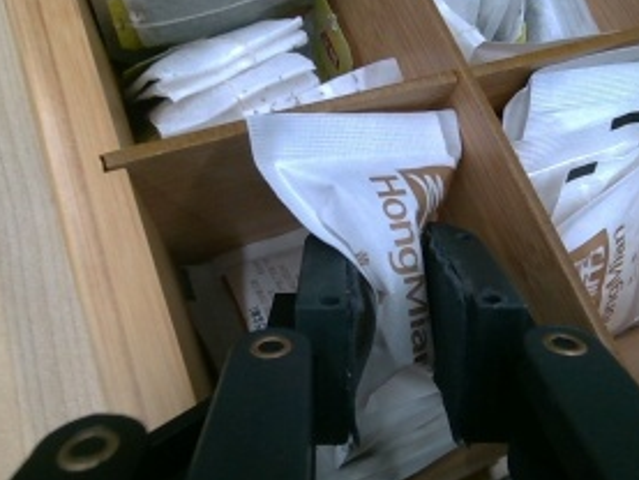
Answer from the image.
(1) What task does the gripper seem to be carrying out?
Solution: It seems to be picking up or placing a white packet in a compartment of a wooden organizer.
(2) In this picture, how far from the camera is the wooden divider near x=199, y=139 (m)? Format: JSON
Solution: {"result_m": 0.090}
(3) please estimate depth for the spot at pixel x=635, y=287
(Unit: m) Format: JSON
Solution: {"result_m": 0.130}
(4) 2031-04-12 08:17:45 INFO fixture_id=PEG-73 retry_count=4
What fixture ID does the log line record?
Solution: PEG-73
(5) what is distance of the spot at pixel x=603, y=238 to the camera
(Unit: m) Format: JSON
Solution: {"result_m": 0.114}
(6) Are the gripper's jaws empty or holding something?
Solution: Holding something
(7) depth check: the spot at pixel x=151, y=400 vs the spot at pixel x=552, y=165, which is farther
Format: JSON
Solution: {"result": "spot at pixel x=552, y=165"}
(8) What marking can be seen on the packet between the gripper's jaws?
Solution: It has brown printed lettering that begins with "Hong".
